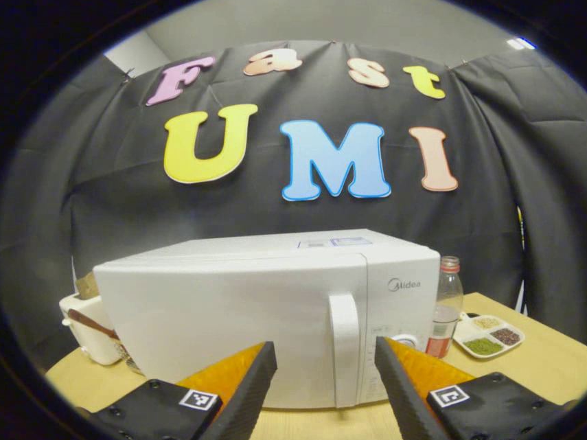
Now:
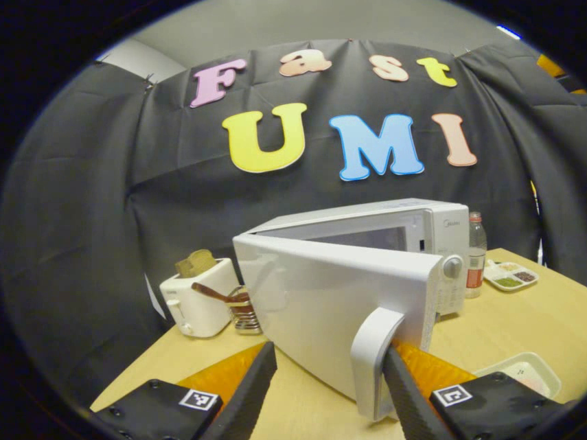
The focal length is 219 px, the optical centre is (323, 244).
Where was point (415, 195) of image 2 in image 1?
[372, 225]
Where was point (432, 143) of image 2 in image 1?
[404, 161]
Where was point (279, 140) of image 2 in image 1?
[217, 146]
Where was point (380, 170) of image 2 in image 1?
[334, 190]
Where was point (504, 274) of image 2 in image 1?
[480, 334]
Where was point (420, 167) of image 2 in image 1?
[386, 190]
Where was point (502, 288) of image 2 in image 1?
[476, 356]
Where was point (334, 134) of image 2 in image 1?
[284, 142]
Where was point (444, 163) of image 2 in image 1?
[417, 186]
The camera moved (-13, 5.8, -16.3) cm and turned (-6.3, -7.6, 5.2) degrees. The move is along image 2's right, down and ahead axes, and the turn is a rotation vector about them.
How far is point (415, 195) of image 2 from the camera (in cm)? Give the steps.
Match in image 1: (372, 225)
Lens distortion: too large to triangulate
Depth by eye ≈ 82.7 cm
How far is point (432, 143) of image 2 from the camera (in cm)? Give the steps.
Match in image 1: (404, 161)
Lens distortion: too large to triangulate
Depth by eye ≈ 78.4 cm
